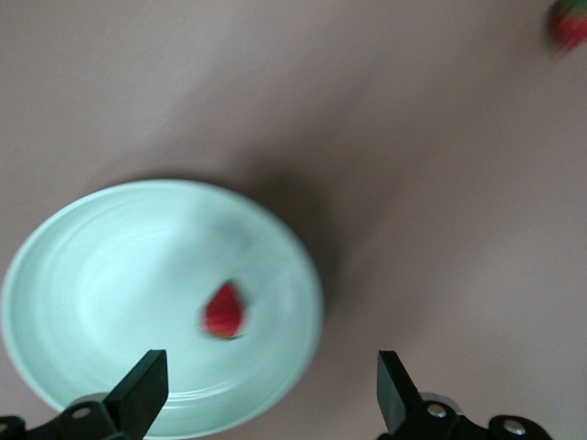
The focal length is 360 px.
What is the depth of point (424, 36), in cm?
22.8
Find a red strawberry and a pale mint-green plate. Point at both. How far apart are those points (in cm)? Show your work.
Red strawberry: at (223, 315), depth ≈ 24.0 cm
Pale mint-green plate: at (111, 283), depth ≈ 23.9 cm
Difference across the image ≈ 7.9 cm
Depth difference = 24.0 - 23.9 = 0.1 cm
Straight-line distance = sqrt(difference across the image^2 + depth difference^2) = sqrt(7.9^2 + 0.1^2) = 7.9 cm
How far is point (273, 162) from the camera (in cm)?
23.8
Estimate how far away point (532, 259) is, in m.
0.295
